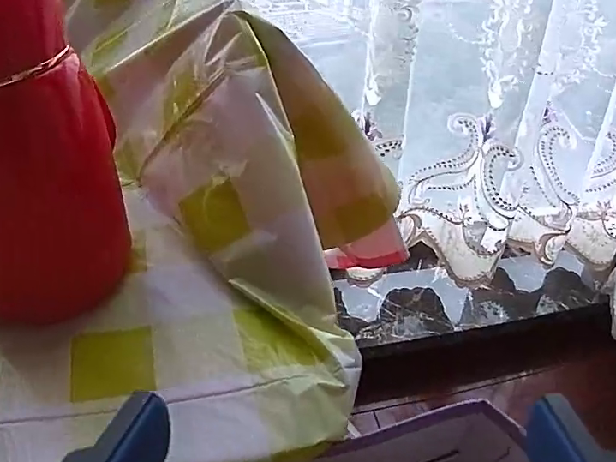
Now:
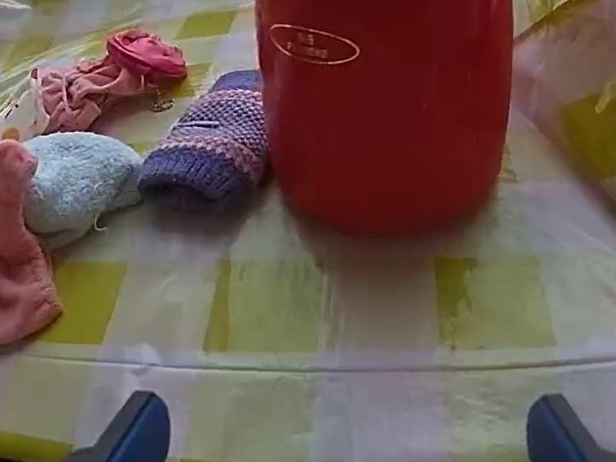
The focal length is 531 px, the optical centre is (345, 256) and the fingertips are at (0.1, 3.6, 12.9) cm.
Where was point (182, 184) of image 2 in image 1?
out of view
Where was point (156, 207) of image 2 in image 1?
out of view
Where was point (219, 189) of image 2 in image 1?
out of view
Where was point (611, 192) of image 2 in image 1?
[215, 264]
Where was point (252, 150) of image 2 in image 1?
out of view
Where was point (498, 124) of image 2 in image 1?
[117, 227]
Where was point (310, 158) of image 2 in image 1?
out of view
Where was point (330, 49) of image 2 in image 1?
out of view
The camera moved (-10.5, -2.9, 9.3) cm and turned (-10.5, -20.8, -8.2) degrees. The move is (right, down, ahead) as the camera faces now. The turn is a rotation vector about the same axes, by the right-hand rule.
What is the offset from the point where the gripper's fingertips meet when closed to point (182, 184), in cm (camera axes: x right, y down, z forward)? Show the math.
In image 1: out of view, so can't triangulate
Depth: about 29.2 cm
Right of the camera: about -9.4 cm
Down from the camera: about -4.1 cm
From the fingertips = (right, down, depth) - fingertips = (-9.4, -4.1, 29.2) - (0.1, 3.6, 12.9) = (-9.5, -7.7, 16.3) cm
Between the fingers? no
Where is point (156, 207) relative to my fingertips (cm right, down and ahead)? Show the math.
In image 1: out of view, so can't triangulate
Depth: about 31.6 cm
Right of the camera: about -11.9 cm
Down from the camera: about -3.1 cm
From the fingertips = (right, down, depth) - fingertips = (-11.9, -3.1, 31.6) - (0.1, 3.6, 12.9) = (-12.0, -6.7, 18.7) cm
Between the fingers? no
